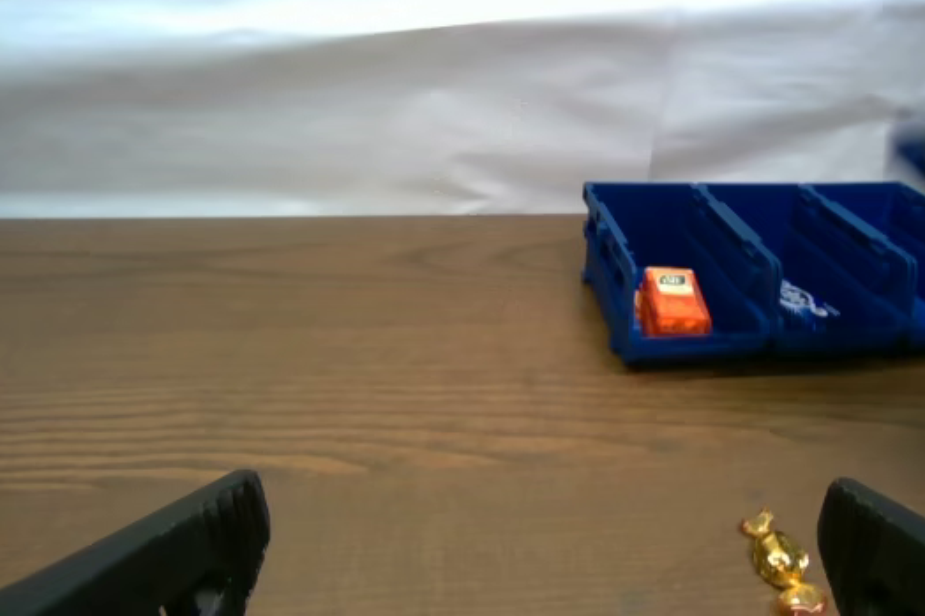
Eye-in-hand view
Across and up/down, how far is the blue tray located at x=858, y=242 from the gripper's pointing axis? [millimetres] You'd move 222 mm right and 78 mm down.
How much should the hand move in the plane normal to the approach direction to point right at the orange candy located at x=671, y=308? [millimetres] Go 77 mm right and 105 mm down.
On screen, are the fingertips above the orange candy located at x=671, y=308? No.
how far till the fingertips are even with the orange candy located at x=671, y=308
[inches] 11.0 in forward.
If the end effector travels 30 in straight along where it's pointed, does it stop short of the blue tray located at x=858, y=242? No.
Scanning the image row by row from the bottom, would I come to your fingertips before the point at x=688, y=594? No.
